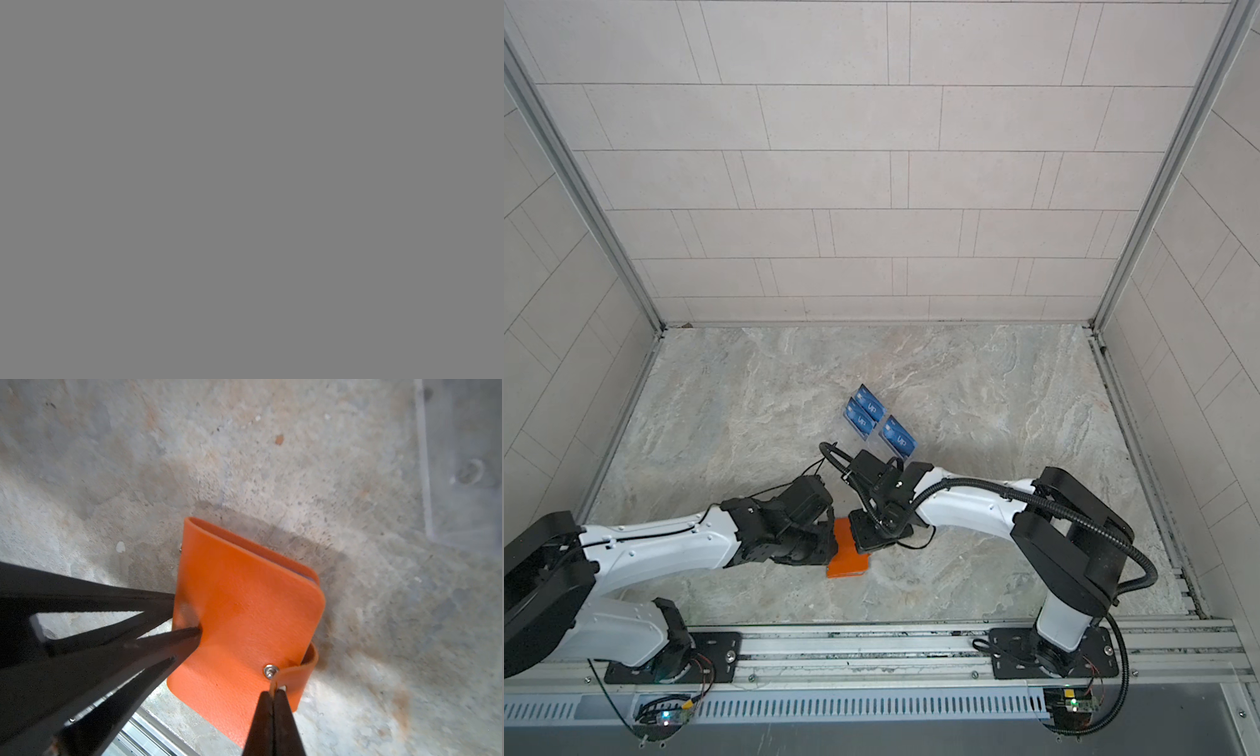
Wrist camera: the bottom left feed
So if I just push forward from here, do I pass within 51 mm of the cover at pixel (248, 614)?
1: Yes
2: No
Answer:
1
Along the approach axis, how far is the cover at pixel (248, 614) ahead of the jaws?
Answer:
19 mm.
